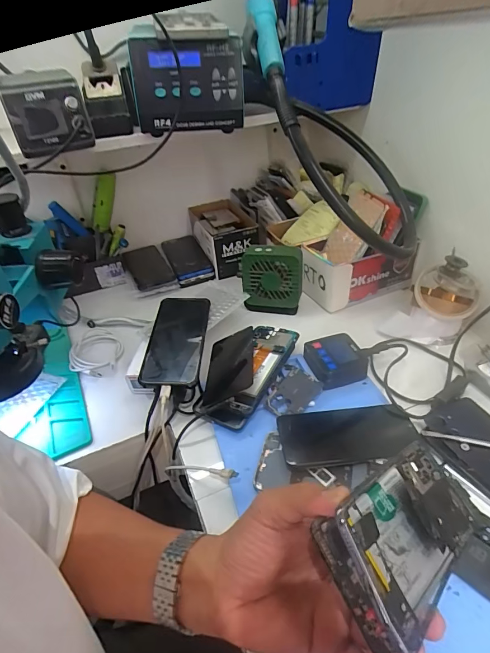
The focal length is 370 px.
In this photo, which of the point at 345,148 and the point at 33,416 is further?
the point at 345,148

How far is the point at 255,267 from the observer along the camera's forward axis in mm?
604

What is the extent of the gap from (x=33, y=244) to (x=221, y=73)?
0.329m

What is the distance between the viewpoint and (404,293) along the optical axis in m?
0.685

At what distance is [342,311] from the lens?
2.087 ft

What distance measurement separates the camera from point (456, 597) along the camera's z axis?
311mm

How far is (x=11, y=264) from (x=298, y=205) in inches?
19.86

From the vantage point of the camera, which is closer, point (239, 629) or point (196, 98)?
point (239, 629)

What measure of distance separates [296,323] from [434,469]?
1.164 ft

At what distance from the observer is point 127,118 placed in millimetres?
559

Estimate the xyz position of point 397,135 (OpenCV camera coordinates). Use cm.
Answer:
(27.5, -34.4, 66.8)

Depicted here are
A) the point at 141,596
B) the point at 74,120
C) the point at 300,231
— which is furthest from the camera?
the point at 300,231

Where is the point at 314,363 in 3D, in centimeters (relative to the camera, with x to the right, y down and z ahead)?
(9.3, 5.1, 50.0)

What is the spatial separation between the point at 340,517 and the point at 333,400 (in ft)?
0.895

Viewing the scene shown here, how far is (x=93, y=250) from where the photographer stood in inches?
29.12

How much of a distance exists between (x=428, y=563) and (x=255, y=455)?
0.212 metres

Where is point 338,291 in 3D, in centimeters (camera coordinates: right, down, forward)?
(15.5, -5.7, 61.5)

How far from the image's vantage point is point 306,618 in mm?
241

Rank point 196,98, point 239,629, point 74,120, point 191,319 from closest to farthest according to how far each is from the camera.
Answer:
point 239,629 < point 74,120 < point 196,98 < point 191,319

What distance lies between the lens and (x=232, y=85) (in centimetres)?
51.4

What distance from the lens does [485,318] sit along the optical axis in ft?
1.748

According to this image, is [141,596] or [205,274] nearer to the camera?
[141,596]

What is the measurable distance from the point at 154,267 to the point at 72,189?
207 millimetres
